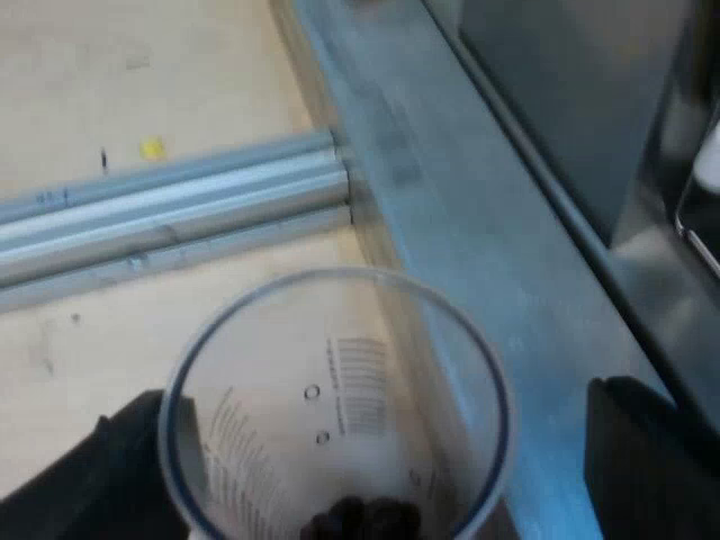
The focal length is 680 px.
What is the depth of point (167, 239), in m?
0.25
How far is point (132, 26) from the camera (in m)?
0.36
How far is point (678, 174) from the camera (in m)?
0.18
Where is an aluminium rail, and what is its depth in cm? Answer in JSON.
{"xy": [168, 214], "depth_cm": 24.1}
